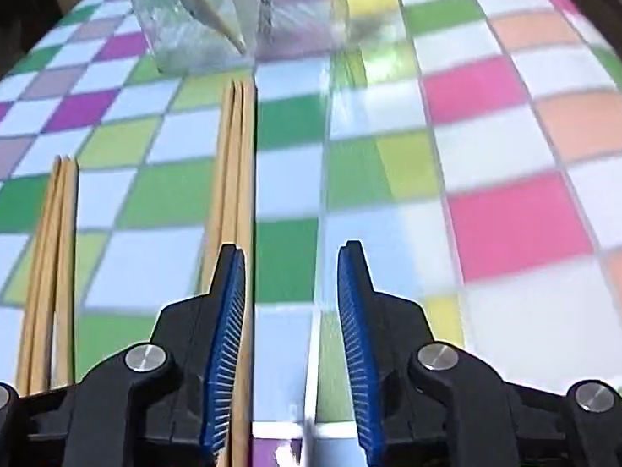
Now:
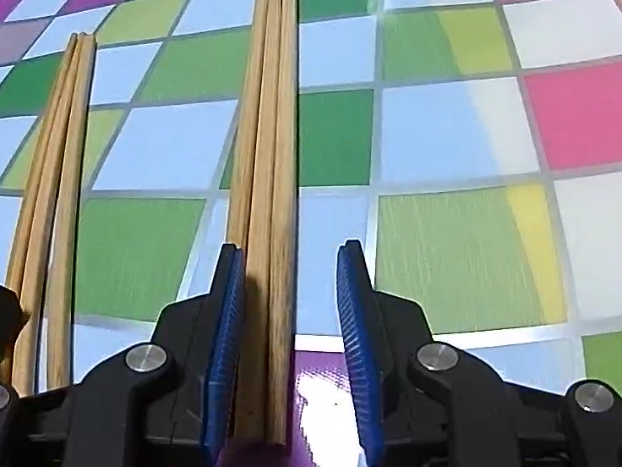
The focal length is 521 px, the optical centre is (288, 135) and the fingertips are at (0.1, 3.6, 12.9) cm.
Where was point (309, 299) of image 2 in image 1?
[265, 398]
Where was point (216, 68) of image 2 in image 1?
[185, 196]
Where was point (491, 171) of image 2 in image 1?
[415, 287]
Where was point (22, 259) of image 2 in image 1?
[28, 366]
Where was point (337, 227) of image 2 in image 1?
[287, 341]
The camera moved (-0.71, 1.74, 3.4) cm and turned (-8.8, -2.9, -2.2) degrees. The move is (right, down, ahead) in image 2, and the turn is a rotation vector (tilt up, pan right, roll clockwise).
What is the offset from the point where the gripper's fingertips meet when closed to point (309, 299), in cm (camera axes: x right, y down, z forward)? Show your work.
In image 1: (265, 398)
Lens distortion: too large to triangulate
Depth ~ 12.8 cm
Right of the camera ~ 0.5 cm
Down from the camera ~ 4.2 cm
Offset = (right, down, depth) - fingertips = (0.5, 4.2, 12.8) - (0.1, 3.6, 12.9) = (0.4, 0.6, -0.1) cm
Is that point where the fingertips would close? yes
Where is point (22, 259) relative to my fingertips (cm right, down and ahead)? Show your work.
In image 1: (28, 366)
Lens distortion: too large to triangulate
Depth ~ 15.4 cm
Right of the camera ~ -8.9 cm
Down from the camera ~ 4.1 cm
Offset = (right, down, depth) - fingertips = (-8.9, 4.1, 15.4) - (0.1, 3.6, 12.9) = (-9.0, 0.5, 2.5) cm
Is that point where the fingertips would close? no
